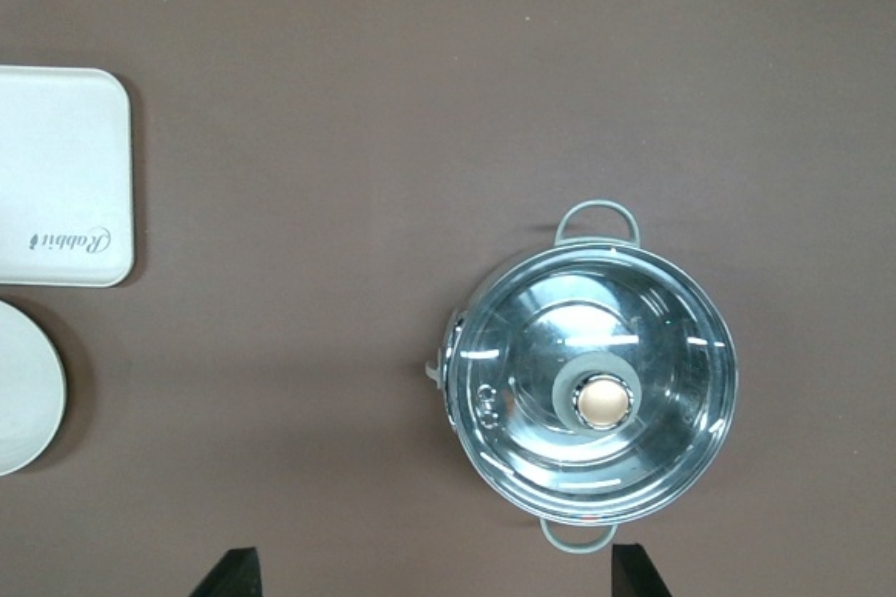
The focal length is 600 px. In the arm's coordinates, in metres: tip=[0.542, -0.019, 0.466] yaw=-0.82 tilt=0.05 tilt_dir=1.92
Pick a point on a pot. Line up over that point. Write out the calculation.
Pot: at (591, 402)
Going straight down, the gripper lands at: (478, 368)
Error right in the picture ≈ 0.087 m
Error up in the picture ≈ -0.015 m
Picture right, in the arm's axes = (cos(yaw), sin(yaw)) = (cos(-0.82), sin(-0.82)) = (0.682, -0.731)
Picture up, in the arm's axes = (-sin(yaw), cos(yaw)) = (0.731, 0.682)
Move = error right × picture right + error up × picture up = 0.087 × (0.682, -0.731) + (-0.015) × (0.731, 0.682) = (0.048, -0.074) m
Goal = tip + move = (0.542, -0.019) + (0.048, -0.074) = (0.590, -0.093) m
Length of the move = √(0.048² + (-0.074)²) = 0.088 m
Lined up already (within 0.02 m)? 0.088 ≥ 0.02, so no
